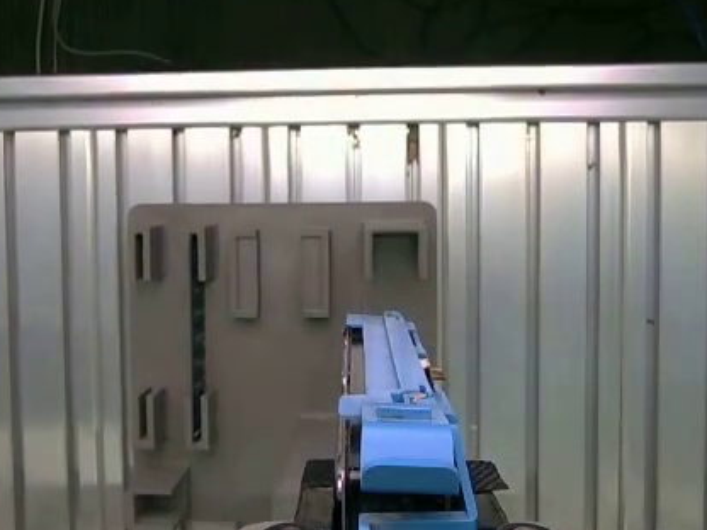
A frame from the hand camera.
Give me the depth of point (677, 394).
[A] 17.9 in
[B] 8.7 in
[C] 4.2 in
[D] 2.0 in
A
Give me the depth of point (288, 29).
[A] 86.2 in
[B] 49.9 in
B
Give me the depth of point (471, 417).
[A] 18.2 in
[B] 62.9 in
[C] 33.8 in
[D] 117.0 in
A
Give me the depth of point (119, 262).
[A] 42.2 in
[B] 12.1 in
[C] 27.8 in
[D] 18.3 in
D
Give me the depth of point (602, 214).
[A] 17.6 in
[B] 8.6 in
A
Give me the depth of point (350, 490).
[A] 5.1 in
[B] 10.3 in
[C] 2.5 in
A
